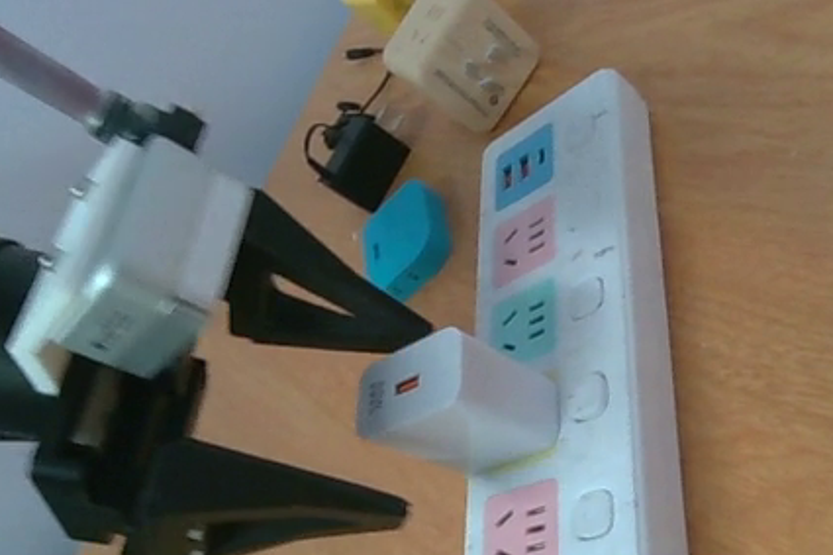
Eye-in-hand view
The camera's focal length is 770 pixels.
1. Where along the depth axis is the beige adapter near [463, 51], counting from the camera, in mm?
The beige adapter near [463, 51] sits about 395 mm away.
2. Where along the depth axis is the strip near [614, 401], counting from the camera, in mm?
The strip near [614, 401] sits about 257 mm away.
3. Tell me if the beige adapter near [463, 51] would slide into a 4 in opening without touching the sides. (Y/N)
Y
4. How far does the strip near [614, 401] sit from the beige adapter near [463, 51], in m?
Somewhere around 0.232 m.
